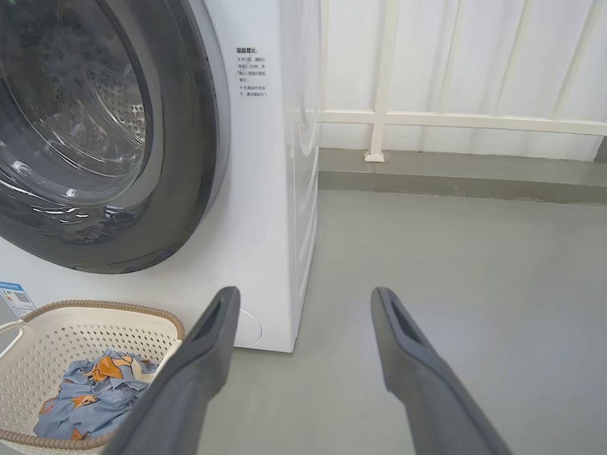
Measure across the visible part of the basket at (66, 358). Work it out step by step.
True size ≈ 22.4 cm
Opposite edges: (5, 443), (108, 302)
Size in the image = √((108 - 5)² + (443 - 302)²) = 175 px
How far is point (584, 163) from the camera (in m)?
1.15
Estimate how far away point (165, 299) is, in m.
0.54
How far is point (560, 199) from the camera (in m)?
1.06
